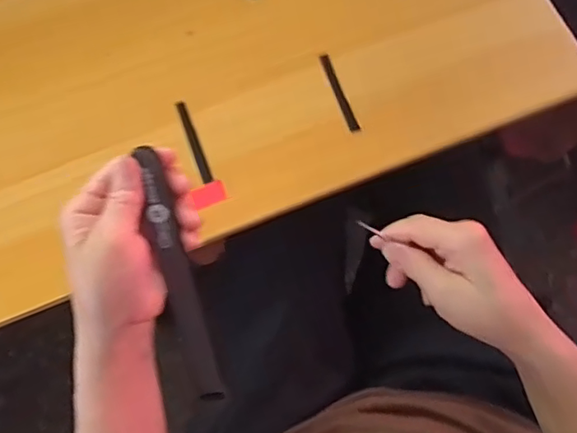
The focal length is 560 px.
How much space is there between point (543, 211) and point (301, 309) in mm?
649

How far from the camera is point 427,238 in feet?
1.35

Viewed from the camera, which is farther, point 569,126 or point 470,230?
point 569,126

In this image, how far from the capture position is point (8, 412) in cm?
100.1

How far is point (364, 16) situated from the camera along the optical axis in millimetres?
562

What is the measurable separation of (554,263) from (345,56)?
685mm

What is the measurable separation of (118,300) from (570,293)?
921mm

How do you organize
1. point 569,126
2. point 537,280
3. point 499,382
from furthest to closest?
1. point 569,126
2. point 537,280
3. point 499,382

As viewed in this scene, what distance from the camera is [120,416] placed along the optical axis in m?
0.38

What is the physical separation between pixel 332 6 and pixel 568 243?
2.287 ft

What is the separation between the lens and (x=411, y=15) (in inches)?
21.73

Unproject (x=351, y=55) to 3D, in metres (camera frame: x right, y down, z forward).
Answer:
(0.063, -0.160, 0.560)

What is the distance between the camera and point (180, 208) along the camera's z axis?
384mm

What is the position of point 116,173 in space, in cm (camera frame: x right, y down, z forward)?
(-11.3, -2.8, 36.9)

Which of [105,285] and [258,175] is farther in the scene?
[258,175]

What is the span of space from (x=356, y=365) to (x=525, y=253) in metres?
0.61

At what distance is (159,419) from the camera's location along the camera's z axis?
40.3 centimetres

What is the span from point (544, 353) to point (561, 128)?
0.90m

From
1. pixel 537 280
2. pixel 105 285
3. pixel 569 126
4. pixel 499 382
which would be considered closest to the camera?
pixel 105 285

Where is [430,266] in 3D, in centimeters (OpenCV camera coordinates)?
(10.3, 3.6, 41.1)

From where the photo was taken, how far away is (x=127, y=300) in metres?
0.37

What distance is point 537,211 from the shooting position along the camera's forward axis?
1.03 metres

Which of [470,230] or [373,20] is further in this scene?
[373,20]
